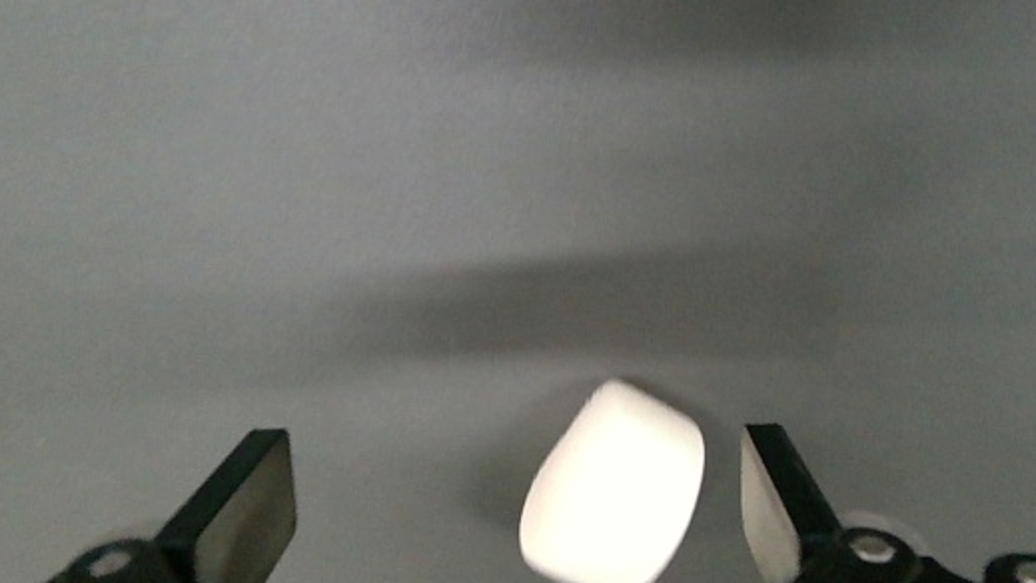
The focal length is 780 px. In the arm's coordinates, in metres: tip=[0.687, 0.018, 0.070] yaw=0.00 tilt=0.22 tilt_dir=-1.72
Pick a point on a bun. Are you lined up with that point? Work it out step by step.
Bun: at (611, 490)
Going straight down, the gripper lands at: (542, 319)
Error right in the image ≈ 0.020 m
Error up in the image ≈ -0.042 m
Image right, in the arm's axes = (cos(yaw), sin(yaw)) = (cos(0.00), sin(0.00)) = (1.000, 0.000)
Image up, in the arm's axes = (-sin(yaw), cos(yaw)) = (0.000, 1.000)
Move = error right × image right + error up × image up = 0.020 × (1.000, 0.000) + (-0.042) × (0.000, 1.000) = (0.020, -0.042) m
Target = tip + move = (0.687, 0.018) + (0.020, -0.042) = (0.707, -0.024) m
Length of the move = √(0.020² + (-0.042)²) = 0.047 m
Lined up (within 0.02 m)? 0.047 ≥ 0.02, so no
